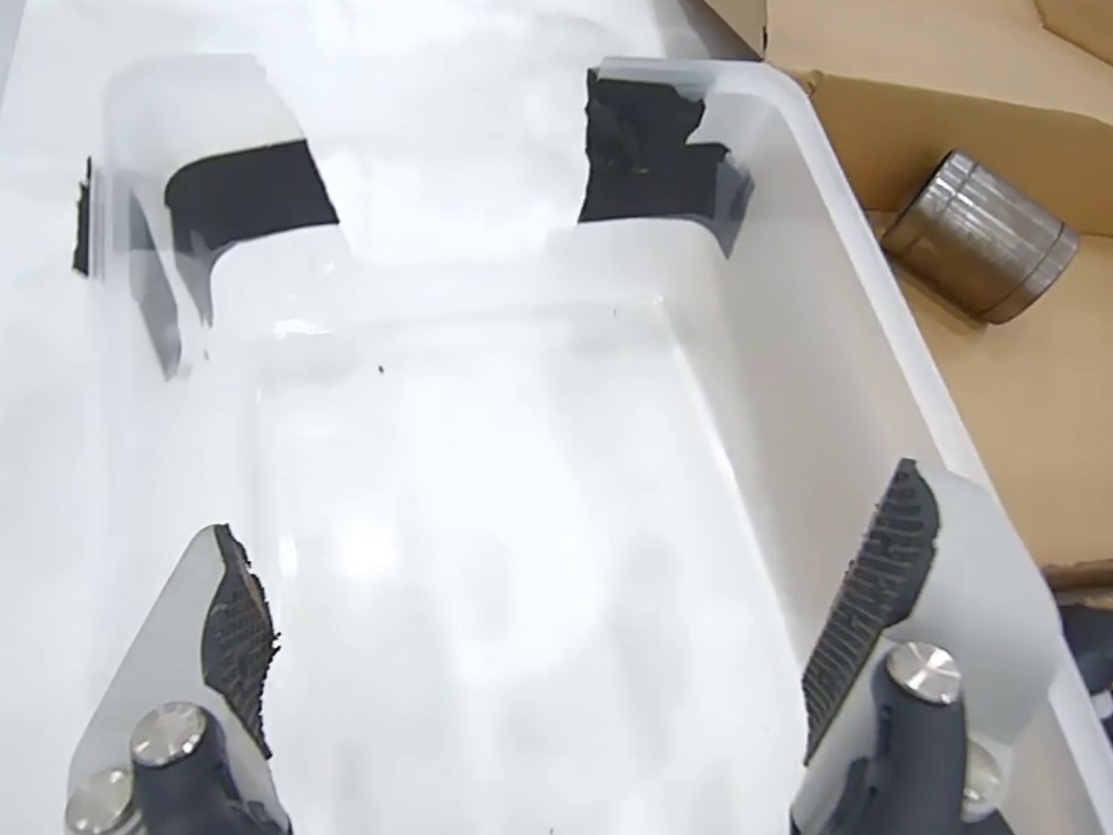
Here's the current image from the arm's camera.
Looking at the metal cylinder, how wide is it? No need to be exact.
The metal cylinder has a width of 7 cm.
Give the depth of the metal cylinder relative to the camera. No need to be exact.
The picture puts the metal cylinder at a depth of 28 cm.
